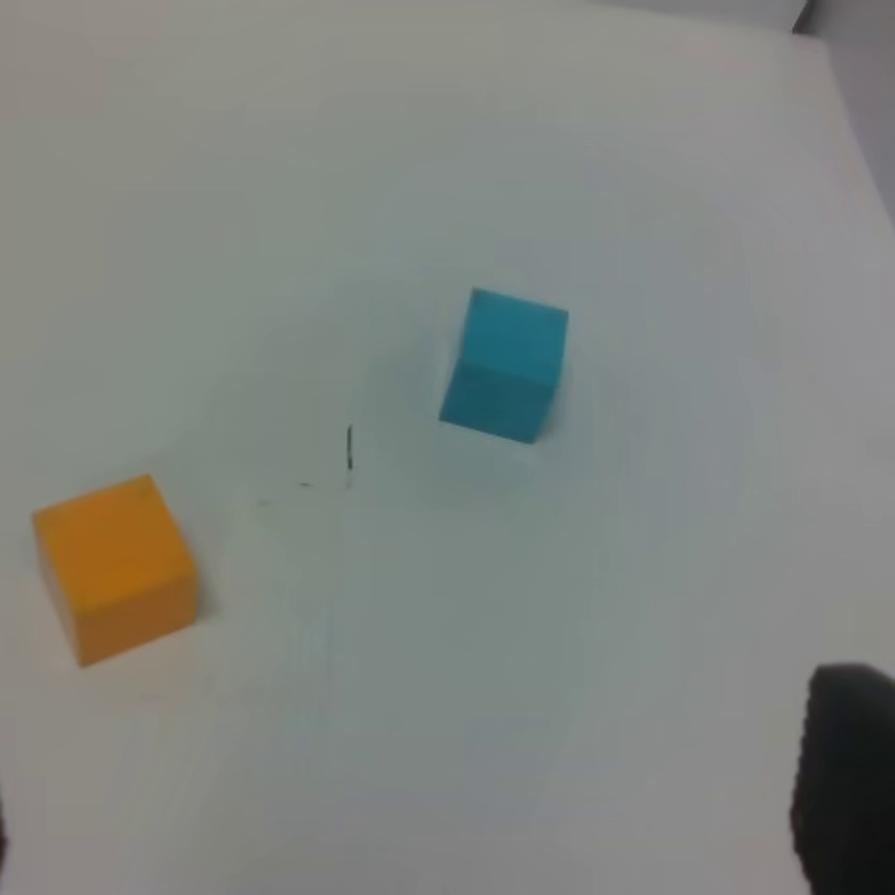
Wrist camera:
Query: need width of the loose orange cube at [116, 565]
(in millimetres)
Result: 43 mm
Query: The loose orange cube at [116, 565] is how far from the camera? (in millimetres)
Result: 357 mm
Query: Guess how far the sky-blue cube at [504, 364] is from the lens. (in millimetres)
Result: 434 mm
